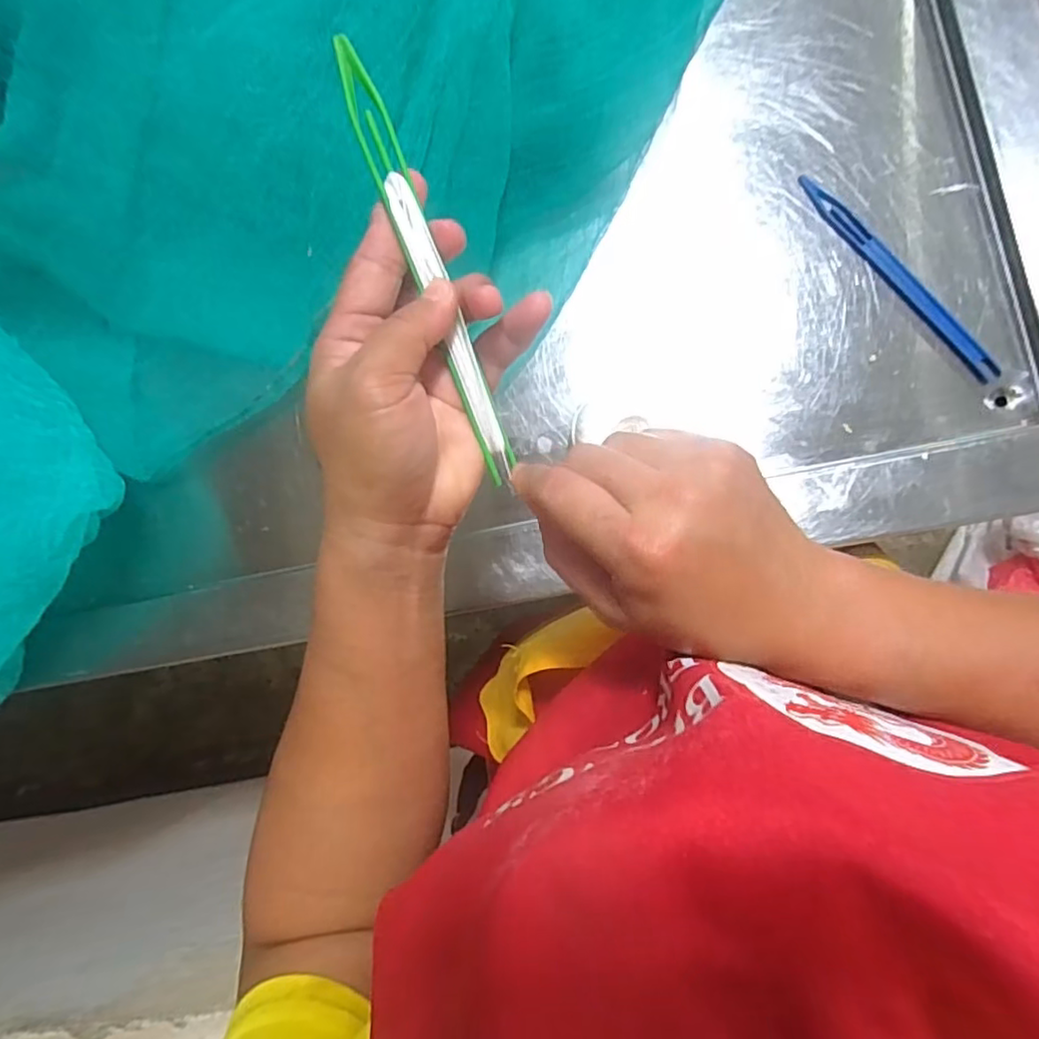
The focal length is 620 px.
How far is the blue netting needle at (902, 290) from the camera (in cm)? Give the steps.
Edges: (799, 176), (998, 381)
Real size ≈ 19.1 cm
Size in the image = √((998 − 799)² + (381 − 176)²) = 286 px
Depth = focal length × real size / size in the image = 620 × 19.1 / 286 = 41.4 cm
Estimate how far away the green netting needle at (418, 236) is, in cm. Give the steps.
Edges: (337, 34), (507, 486)
Real size ≈ 19.8 cm
Size in the image = √((507 − 337)² + (486 − 34)²) = 483 px
Depth = focal length × real size / size in the image = 620 × 19.8 / 483 = 25.4 cm
